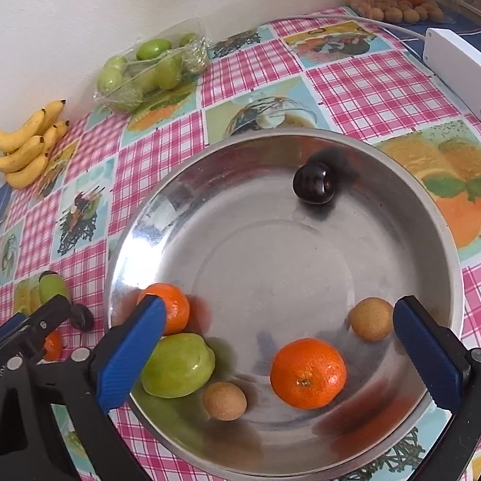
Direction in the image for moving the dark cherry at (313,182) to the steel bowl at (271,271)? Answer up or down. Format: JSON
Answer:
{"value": "down"}
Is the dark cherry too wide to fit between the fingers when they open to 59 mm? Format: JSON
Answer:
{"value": false}
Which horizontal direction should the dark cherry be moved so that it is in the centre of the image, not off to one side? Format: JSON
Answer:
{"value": "left"}
